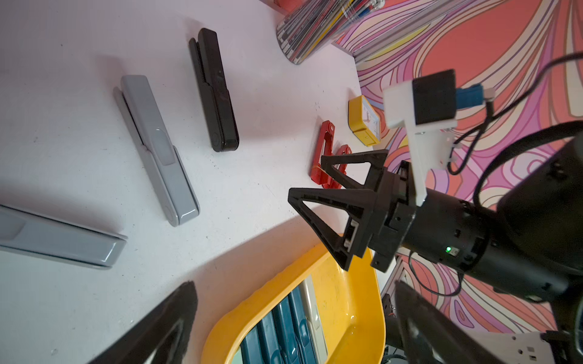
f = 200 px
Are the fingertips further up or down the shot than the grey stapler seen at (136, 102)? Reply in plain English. The fingertips are further down in the shot.
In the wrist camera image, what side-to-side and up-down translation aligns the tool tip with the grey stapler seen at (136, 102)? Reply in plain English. In the plane at right angles to the fingers, the tool must move to align with the grey stapler seen at (136, 102) by 14.5 cm left and 6.1 cm up.
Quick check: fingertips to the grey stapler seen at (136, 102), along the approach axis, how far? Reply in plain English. Only counting the approach direction, the grey stapler seen at (136, 102) is forward of the fingertip plane by 13.7 cm.
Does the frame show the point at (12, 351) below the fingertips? Yes.
